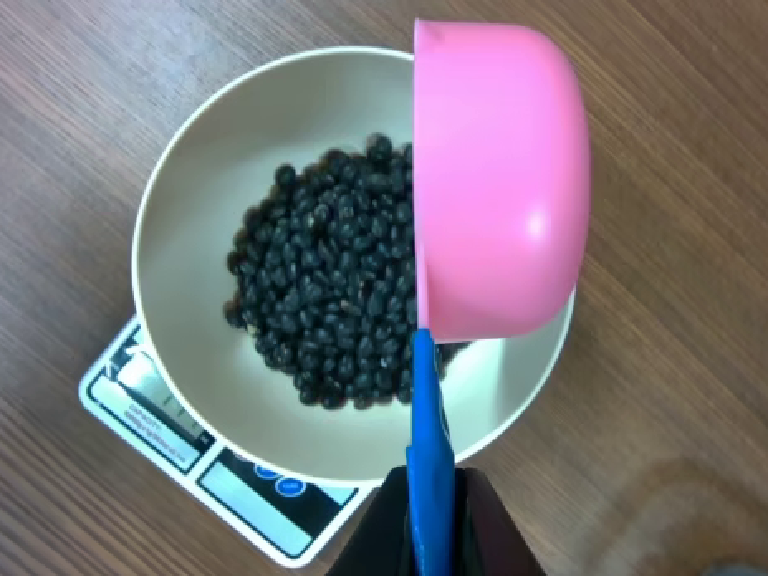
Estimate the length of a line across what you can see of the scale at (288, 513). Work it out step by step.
Real size ~ 15.2 cm
Edge pixels: (96, 361), (334, 532)
Apparent size = sqrt((334 - 96)**2 + (532 - 361)**2) = 293 px
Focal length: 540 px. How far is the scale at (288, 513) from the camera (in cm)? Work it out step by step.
Depth = focal length * real size / apparent size = 540 * 15.2 / 293 = 28.0 cm
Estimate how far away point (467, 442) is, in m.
0.211
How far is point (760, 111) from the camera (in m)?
0.333
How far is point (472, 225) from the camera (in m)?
0.114
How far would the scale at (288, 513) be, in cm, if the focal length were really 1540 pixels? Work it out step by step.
Depth = focal length * real size / apparent size = 1540 * 15.2 / 293 = 79.9 cm
